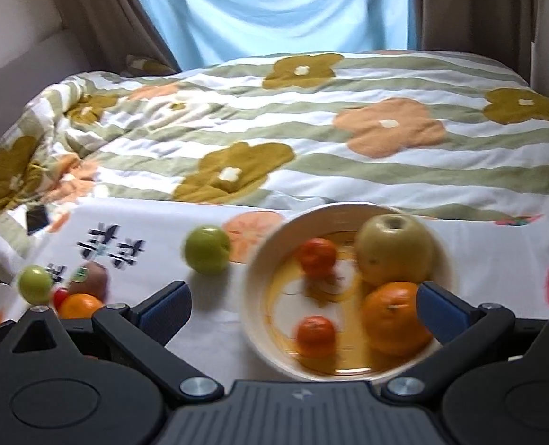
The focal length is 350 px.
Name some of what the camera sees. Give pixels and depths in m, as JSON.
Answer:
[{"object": "bowl", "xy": [259, 284], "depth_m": 0.344}]

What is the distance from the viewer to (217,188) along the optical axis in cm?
82.4

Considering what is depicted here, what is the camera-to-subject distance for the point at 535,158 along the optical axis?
607 mm

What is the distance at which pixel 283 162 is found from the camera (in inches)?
31.94

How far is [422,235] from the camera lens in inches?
11.43

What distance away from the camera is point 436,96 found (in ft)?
2.908

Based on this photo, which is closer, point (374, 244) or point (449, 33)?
point (374, 244)

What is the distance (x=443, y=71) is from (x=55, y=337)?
3.912ft

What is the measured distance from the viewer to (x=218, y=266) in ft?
1.214

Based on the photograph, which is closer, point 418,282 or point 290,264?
point 418,282

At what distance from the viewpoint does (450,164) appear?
698 millimetres

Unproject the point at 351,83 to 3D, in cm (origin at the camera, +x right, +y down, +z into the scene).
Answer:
(23.7, -43.3, 102.3)

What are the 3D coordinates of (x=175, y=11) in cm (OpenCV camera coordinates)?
(-51.9, -104.8, 149.3)

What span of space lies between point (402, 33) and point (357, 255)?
1.446m

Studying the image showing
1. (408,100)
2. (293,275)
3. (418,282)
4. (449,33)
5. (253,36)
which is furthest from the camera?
(253,36)

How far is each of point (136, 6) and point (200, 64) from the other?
475mm

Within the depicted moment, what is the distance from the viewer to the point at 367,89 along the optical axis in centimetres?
98.2

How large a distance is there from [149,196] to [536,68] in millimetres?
1438
